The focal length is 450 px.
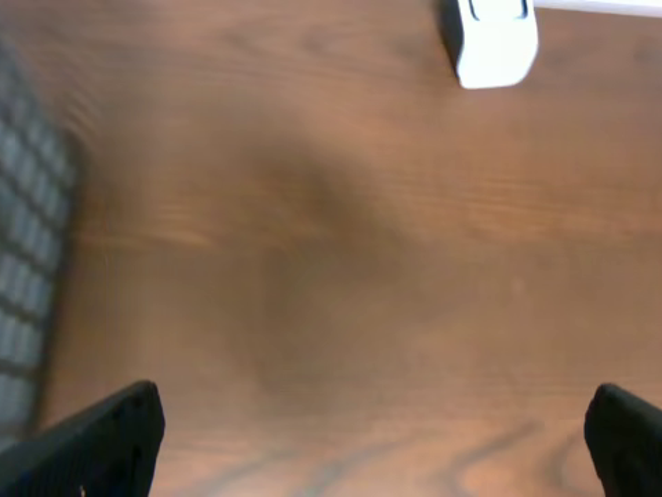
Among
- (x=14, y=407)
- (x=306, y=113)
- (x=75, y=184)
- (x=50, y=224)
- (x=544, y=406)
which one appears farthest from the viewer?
(x=306, y=113)

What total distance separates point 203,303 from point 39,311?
0.392 feet

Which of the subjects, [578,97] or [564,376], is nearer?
[564,376]

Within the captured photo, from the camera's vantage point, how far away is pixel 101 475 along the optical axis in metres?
0.08

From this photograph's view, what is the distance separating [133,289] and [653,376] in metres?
0.50

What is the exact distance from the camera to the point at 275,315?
1.342 ft

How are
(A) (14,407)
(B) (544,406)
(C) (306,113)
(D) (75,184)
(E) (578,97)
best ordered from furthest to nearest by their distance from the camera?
(E) (578,97) → (C) (306,113) → (D) (75,184) → (B) (544,406) → (A) (14,407)

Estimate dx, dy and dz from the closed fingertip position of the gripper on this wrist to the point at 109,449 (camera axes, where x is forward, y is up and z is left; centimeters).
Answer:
(-1.2, -0.2, 4.7)

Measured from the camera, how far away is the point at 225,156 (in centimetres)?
46.4

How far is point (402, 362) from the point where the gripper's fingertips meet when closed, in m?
0.32

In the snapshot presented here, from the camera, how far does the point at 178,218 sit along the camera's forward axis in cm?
43.7

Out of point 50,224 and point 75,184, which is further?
point 75,184

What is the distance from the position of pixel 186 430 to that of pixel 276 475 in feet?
0.27

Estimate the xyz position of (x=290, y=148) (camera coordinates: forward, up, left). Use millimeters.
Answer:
(473, 104, 41)

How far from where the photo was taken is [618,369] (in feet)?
1.34

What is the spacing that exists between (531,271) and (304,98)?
30.5 centimetres

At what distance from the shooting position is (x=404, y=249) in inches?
17.32

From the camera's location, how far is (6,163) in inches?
11.28

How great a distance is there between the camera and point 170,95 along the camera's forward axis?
48.7 centimetres

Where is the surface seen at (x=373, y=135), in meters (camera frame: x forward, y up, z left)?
(0.486, 0.122, -0.047)

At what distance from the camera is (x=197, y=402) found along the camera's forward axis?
379 mm

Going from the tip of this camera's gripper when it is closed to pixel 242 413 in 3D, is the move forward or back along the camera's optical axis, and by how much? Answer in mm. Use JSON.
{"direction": "forward", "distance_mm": 283}

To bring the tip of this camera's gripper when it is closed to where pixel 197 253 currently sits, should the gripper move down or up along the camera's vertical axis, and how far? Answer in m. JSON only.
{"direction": "up", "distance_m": 0.029}

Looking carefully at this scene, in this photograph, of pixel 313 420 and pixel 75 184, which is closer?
pixel 313 420

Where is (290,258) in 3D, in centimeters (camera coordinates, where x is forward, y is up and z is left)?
(42.9, -1.0, 3.7)

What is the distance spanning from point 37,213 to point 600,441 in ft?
1.18

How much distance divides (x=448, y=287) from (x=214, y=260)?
0.22 metres
